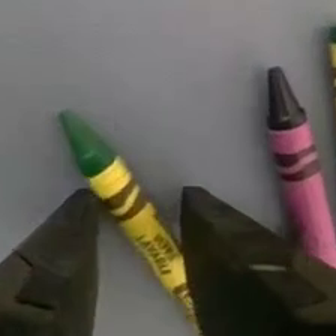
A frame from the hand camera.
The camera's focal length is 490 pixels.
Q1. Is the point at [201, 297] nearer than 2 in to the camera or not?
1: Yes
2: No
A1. 2

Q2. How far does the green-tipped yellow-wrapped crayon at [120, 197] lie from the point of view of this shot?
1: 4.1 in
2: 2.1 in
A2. 1

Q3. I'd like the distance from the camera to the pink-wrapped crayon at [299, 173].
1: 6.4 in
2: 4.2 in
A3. 2

